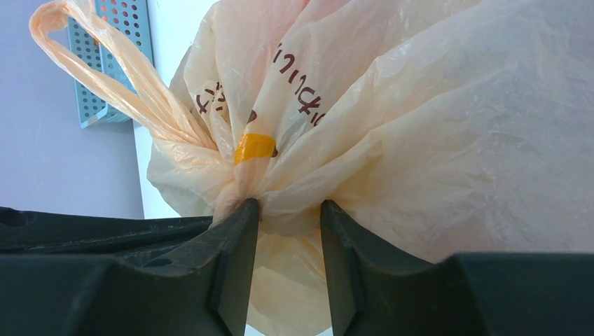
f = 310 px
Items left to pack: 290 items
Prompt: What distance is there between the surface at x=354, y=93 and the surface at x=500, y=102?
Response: 5.9 cm

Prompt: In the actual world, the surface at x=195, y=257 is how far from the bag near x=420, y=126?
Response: 9.7 cm

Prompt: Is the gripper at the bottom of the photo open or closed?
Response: The gripper is partly open, with a gap between its two dark fingers.

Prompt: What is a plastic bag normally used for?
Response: Carrying or holding items

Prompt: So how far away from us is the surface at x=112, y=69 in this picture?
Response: 48.0 cm

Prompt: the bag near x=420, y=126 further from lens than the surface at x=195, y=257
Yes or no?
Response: yes

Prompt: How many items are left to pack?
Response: There are 290 items left to pack.

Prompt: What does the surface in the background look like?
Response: The surface in the background appears plain and is white or pale in colour.

